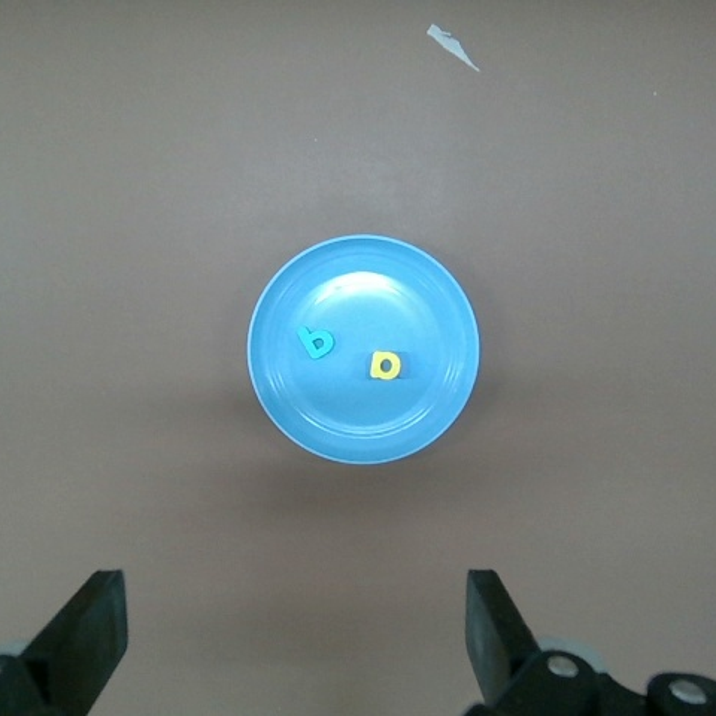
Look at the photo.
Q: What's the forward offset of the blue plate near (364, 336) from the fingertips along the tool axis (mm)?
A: 353 mm
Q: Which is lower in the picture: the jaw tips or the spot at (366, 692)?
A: the spot at (366, 692)
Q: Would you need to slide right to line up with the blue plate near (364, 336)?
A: yes
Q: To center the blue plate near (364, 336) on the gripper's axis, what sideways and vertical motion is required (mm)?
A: 36 mm right / 57 mm up
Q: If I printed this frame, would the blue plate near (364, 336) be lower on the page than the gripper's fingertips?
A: no
